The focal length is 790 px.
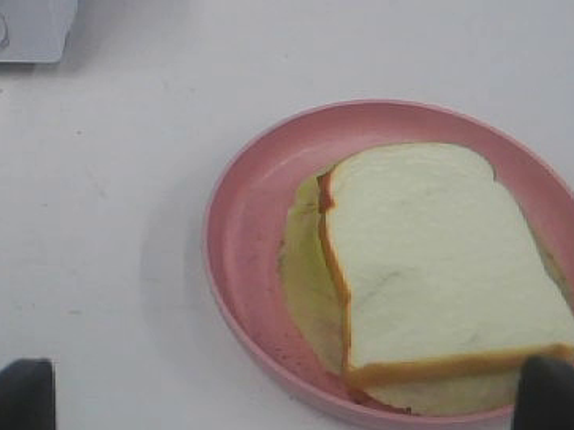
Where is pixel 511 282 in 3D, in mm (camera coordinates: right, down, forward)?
(105, 31, 371)

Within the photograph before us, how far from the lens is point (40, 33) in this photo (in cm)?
48.8

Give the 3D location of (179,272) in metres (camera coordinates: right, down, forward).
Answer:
(-0.058, 0.031, 0.428)

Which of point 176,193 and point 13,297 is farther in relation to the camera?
point 176,193

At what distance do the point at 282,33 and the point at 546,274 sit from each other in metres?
0.278

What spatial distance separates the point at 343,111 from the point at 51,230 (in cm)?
18.4

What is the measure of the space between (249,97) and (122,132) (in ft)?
0.283

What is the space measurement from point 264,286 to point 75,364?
0.102m

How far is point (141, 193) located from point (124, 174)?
1.9 cm

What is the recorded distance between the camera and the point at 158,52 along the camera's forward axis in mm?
544

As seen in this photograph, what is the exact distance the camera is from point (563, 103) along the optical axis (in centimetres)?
53.4

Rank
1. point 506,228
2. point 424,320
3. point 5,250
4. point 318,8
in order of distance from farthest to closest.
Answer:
point 318,8 > point 5,250 > point 506,228 > point 424,320

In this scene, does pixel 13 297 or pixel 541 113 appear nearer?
pixel 13 297

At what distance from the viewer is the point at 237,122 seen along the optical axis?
0.504m

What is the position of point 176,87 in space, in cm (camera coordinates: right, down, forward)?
(-7.3, -8.4, 52.3)

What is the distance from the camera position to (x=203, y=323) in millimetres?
409

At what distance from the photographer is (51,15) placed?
0.479 m

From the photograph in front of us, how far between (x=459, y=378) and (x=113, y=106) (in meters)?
0.281

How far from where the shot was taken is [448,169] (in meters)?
0.418

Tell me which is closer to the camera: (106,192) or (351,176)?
(351,176)

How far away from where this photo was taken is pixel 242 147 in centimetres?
44.5

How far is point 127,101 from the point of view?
1.680 feet

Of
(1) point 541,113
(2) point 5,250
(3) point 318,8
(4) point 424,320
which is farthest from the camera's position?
(3) point 318,8
